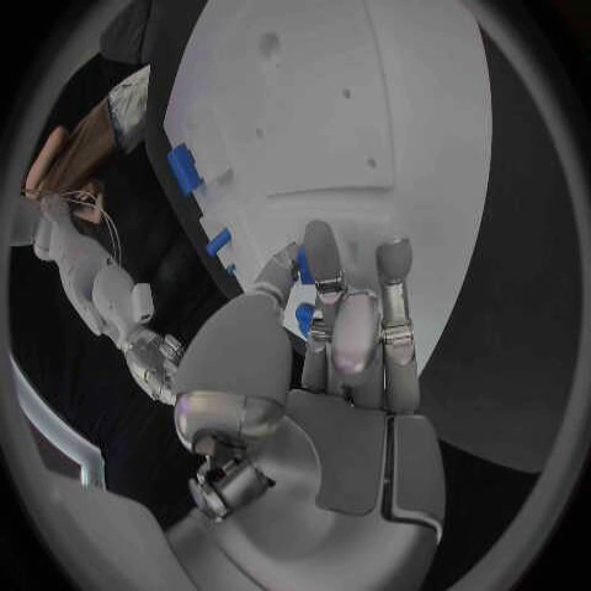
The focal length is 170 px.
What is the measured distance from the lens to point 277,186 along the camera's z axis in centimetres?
12.5

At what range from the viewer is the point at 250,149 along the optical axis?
0.118 m

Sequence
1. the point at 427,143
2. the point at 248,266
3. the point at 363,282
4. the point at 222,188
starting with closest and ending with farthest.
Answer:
the point at 427,143 → the point at 363,282 → the point at 222,188 → the point at 248,266

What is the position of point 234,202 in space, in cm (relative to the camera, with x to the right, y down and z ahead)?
(-7.4, -8.7, 17.5)

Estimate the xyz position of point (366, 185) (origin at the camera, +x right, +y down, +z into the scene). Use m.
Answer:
(0.039, -0.052, 0.086)

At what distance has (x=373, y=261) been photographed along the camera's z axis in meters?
0.111

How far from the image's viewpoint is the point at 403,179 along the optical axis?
76mm

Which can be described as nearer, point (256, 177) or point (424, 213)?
point (424, 213)

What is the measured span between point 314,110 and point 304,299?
168 mm

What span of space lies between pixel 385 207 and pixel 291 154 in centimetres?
6.9

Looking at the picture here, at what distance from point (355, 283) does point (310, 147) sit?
8.7 cm

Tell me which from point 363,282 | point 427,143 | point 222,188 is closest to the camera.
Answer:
point 427,143

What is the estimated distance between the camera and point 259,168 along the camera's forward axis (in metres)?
0.125

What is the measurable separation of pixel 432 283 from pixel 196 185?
0.271m

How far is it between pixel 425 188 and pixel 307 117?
7.6cm

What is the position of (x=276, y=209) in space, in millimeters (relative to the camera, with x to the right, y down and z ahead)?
(-21, -63, 145)

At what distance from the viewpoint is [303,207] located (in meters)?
0.126

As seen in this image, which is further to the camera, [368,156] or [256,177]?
[256,177]

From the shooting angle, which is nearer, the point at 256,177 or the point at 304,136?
the point at 304,136

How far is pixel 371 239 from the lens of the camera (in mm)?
103

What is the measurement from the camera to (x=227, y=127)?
11.7 centimetres

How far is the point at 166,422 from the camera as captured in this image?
0.758 m

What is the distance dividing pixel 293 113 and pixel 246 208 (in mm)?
102
